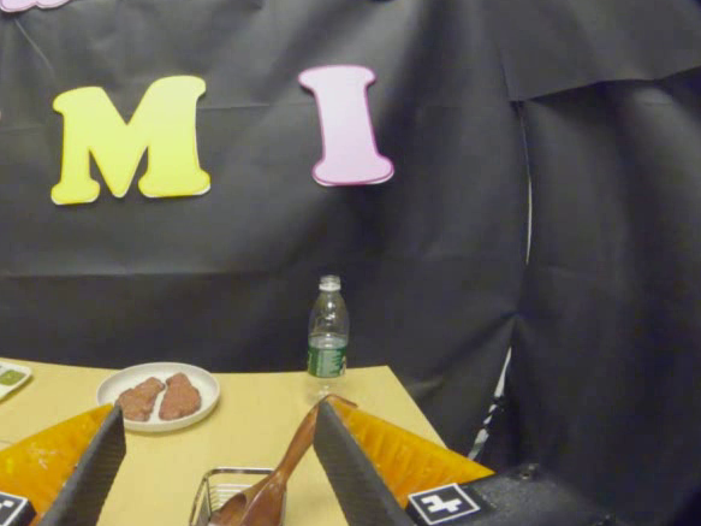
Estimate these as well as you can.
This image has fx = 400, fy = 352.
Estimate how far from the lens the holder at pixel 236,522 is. 23.4cm.
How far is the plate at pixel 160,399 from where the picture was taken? 53.2cm.
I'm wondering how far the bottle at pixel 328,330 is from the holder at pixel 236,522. 35.7cm.
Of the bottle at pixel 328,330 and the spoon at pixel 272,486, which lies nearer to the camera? The spoon.
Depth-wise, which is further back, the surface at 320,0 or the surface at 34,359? The surface at 320,0.
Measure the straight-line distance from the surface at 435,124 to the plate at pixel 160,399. 83.5cm.
